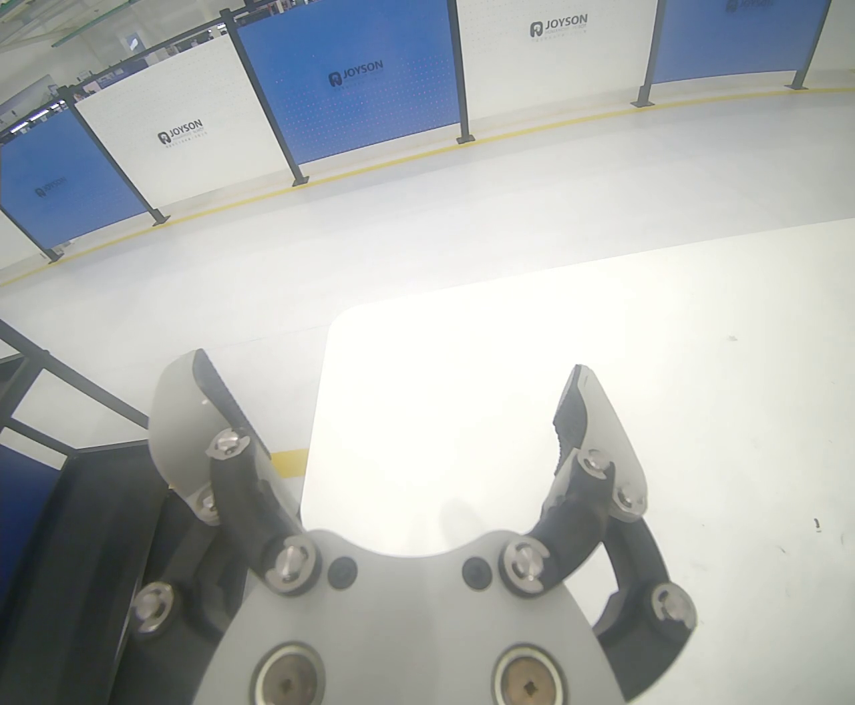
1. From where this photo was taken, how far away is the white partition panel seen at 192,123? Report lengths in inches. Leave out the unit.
92.2
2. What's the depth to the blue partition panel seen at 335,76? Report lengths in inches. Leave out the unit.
87.5
